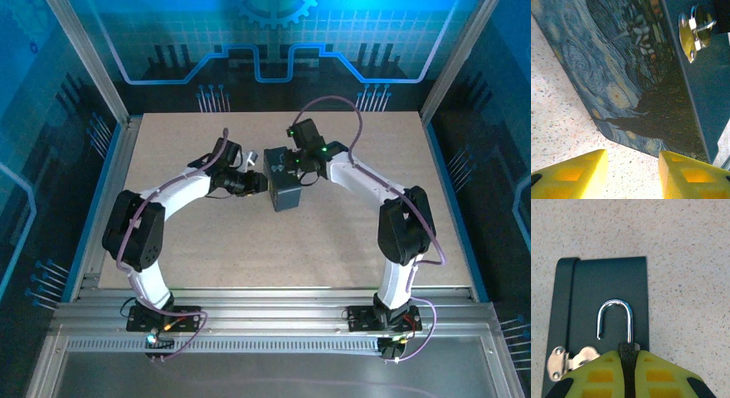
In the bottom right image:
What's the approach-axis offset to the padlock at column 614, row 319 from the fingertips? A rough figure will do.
3 centimetres
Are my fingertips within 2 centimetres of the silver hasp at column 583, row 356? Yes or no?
no
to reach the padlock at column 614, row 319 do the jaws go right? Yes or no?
no
